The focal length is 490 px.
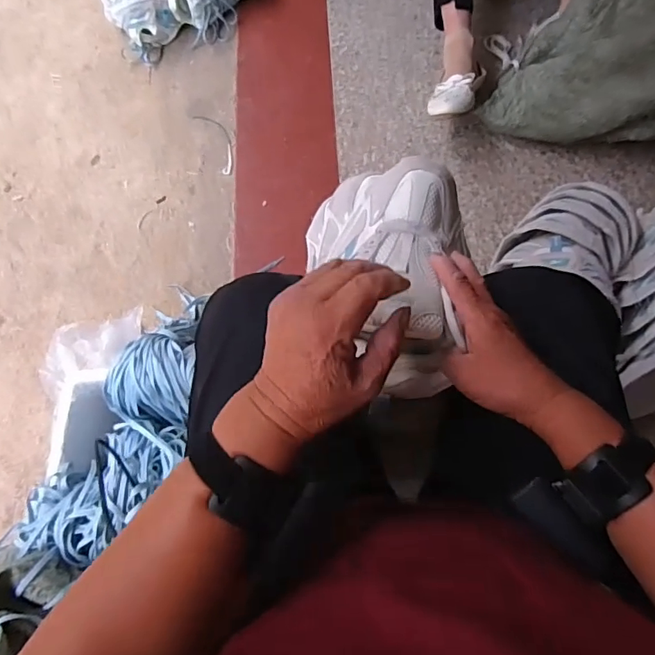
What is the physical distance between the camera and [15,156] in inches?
44.25

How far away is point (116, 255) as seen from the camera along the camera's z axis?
1.008 meters

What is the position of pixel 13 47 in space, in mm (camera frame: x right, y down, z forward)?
(-812, -725, 1202)

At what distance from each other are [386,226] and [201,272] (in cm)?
59.0

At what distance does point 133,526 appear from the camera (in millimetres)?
305

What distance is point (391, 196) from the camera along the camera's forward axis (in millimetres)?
467

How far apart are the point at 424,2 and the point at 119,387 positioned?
107.0 centimetres

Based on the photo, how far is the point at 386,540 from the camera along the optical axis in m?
0.344

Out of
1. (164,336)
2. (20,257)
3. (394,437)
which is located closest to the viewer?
(394,437)

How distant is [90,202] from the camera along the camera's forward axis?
1.055 m

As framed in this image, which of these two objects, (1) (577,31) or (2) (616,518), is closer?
(2) (616,518)

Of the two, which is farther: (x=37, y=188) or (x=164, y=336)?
(x=37, y=188)

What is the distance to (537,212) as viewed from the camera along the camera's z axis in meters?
0.803

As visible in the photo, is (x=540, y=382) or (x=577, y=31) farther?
(x=577, y=31)

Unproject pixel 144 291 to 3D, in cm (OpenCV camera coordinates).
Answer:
(-36.5, -7.4, 96.9)

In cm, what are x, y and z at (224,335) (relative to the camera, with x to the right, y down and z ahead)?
(-9.4, 0.6, 44.5)

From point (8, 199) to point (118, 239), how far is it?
0.998 feet

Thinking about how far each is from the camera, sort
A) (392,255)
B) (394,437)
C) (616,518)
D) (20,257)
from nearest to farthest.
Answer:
(616,518)
(392,255)
(394,437)
(20,257)

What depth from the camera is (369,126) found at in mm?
1011

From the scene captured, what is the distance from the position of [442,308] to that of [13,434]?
2.992 feet

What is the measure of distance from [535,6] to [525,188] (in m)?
0.473

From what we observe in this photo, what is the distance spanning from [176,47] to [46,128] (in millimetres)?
367

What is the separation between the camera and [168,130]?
1070mm
